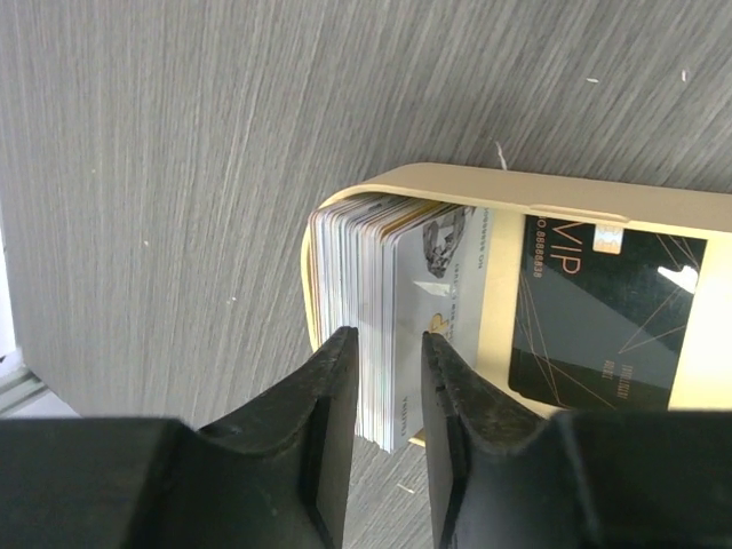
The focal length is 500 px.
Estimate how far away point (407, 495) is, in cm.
27.9
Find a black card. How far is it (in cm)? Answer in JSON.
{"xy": [606, 294], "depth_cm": 17.0}
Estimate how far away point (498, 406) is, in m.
0.09
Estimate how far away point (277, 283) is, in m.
0.26
